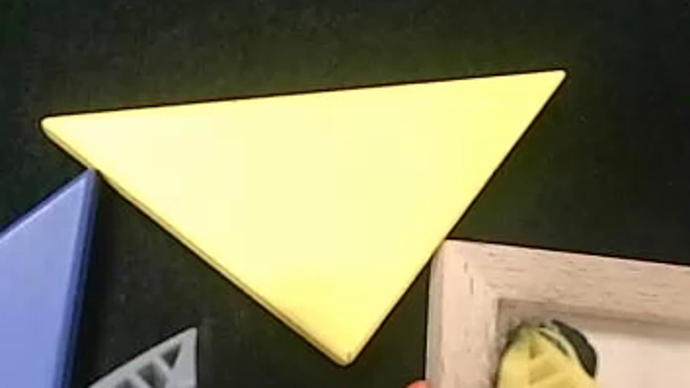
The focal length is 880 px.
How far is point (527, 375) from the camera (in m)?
0.128
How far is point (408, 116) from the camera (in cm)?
15.9
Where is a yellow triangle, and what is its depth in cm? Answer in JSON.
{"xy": [320, 197], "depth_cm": 15.5}
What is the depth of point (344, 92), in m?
0.160
